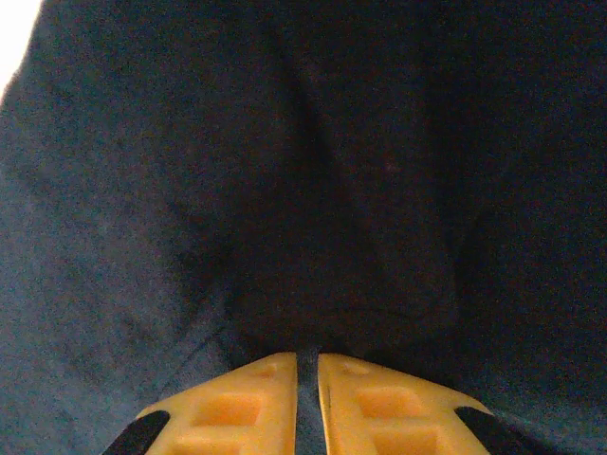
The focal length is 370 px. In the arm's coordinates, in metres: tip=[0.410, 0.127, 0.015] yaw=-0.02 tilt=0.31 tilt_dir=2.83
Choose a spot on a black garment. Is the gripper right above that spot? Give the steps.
Black garment: at (372, 179)
Spot straight below the gripper: (312, 365)
Offset right in the image ≈ 0.012 m
Offset up in the image ≈ 0.048 m
Image right, in the arm's axes = (cos(yaw), sin(yaw)) = (cos(-0.02), sin(-0.02)) = (1.000, -0.020)
Image up, in the arm's axes = (-sin(yaw), cos(yaw)) = (0.020, 1.000)
Move = offset right · image right + offset up · image up = 0.012 · (1.000, -0.020) + 0.048 · (0.020, 1.000) = (0.013, 0.048) m
Target = tip + move = (0.410, 0.127) + (0.013, 0.048) = (0.423, 0.175) m
Distance to move = √(0.013² + 0.048²) = 0.050 m
Lined up (within 0.02 m)? 0.050 ≥ 0.02, so no
